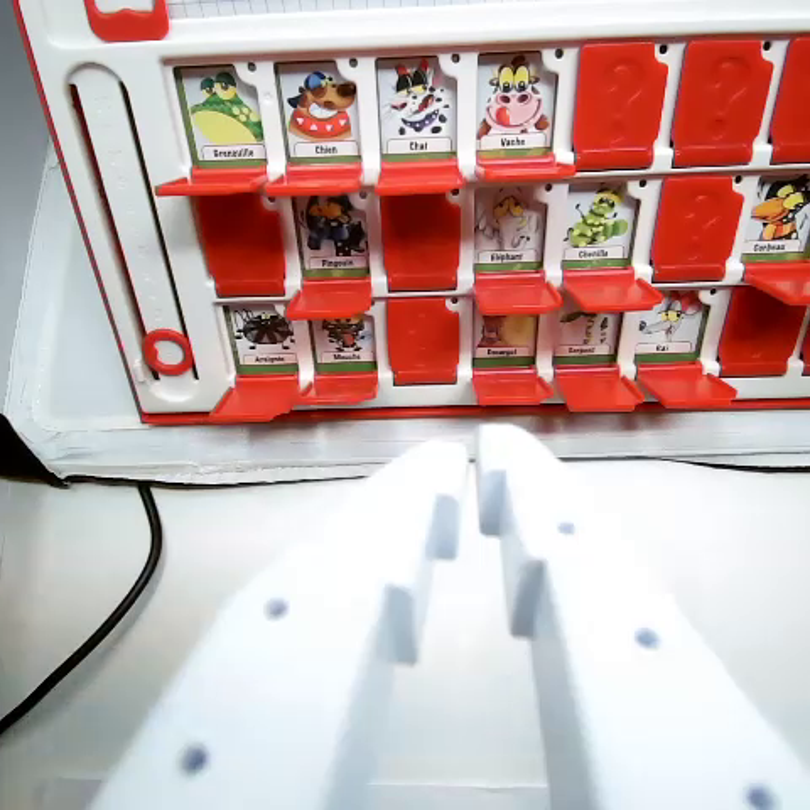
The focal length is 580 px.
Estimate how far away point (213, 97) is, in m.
0.188
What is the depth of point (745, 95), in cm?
18.3
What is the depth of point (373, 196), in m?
0.201
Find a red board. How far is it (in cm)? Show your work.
Position in the image: (726, 71)
Opposite edges: (679, 96), (764, 111)
Apparent size = sqrt((764 - 679)^2 + (111 - 96)^2) = 86 px
True size ≈ 2.8 cm
Depth = focal length * true size / apparent size = 580 * 2.8 / 86 = 18.9 cm
